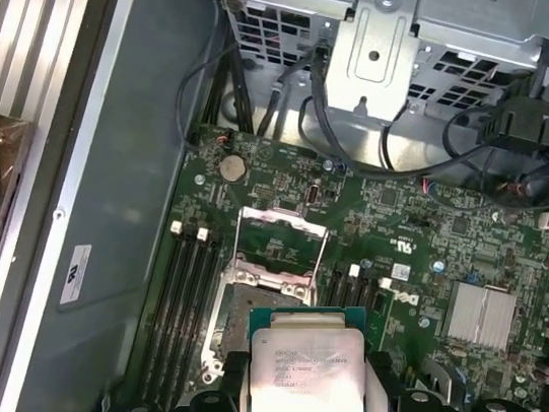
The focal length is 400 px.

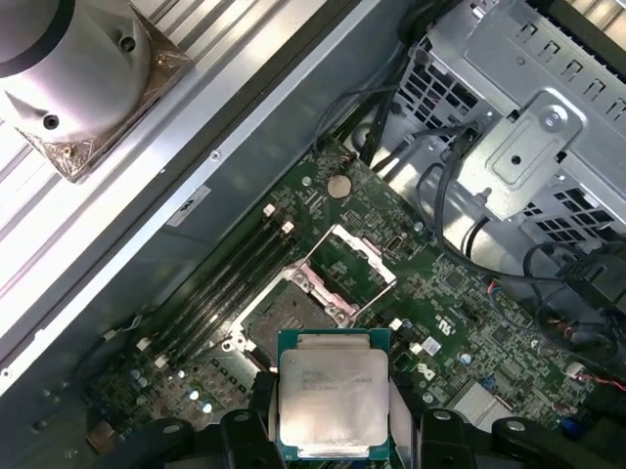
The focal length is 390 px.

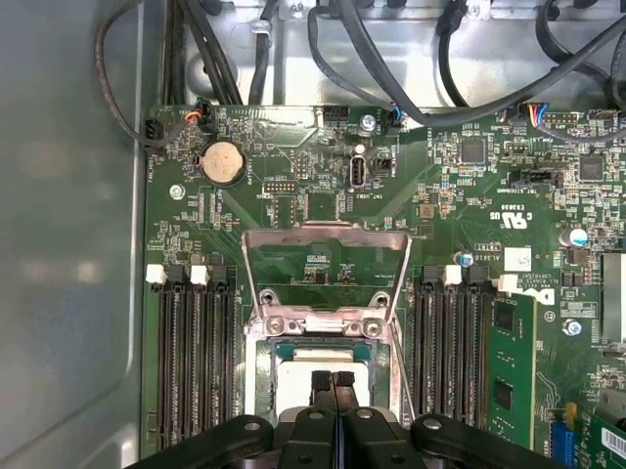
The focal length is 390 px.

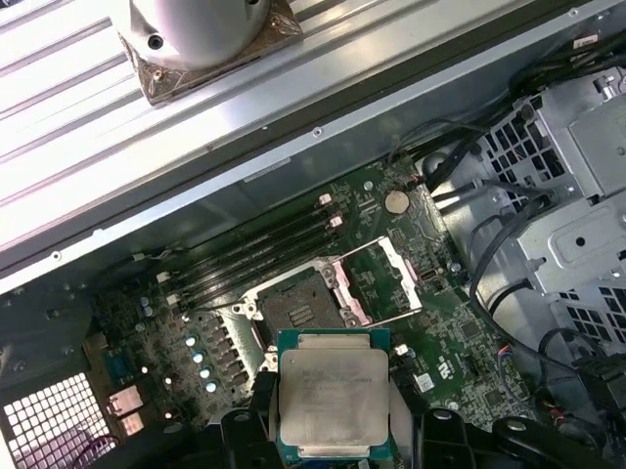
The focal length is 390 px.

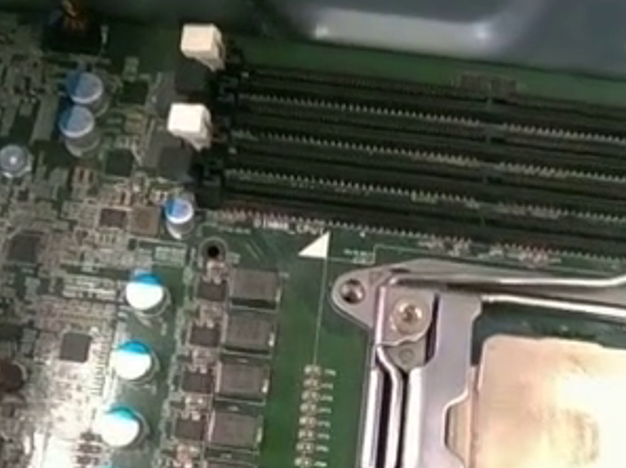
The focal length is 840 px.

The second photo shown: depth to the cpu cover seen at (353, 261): 0.324 meters.
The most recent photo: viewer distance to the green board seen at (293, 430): 0.177 meters.
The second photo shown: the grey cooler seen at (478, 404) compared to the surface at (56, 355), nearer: The surface at (56, 355).
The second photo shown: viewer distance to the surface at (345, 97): 0.296 meters.
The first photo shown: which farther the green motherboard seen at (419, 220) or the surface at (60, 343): The green motherboard seen at (419, 220).
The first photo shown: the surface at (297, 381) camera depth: 0.152 meters.
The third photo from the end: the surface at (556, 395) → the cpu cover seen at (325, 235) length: 0.136 meters.
